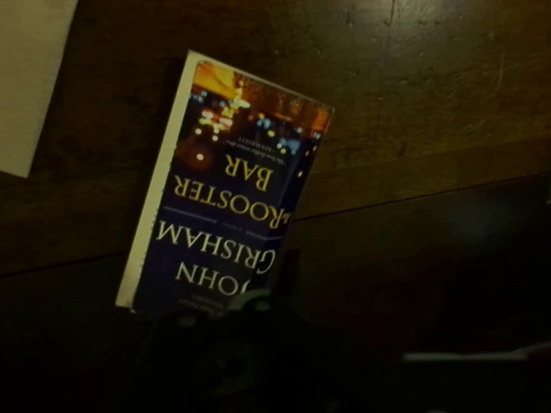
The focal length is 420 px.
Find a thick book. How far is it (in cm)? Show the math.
Pixel: (246, 128)
Edges: (152, 177), (290, 220)
Span in pixels = sqrt((290 - 152)^2 + (220 - 177)^2) = 145 px
Real span ≈ 10.1 cm
Distance from the camera = focal length * real span / span in pixels = 420 * 10.1 / 145 = 29.3 cm
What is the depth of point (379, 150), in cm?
35.8
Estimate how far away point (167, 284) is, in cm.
31.9
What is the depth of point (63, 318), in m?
0.328
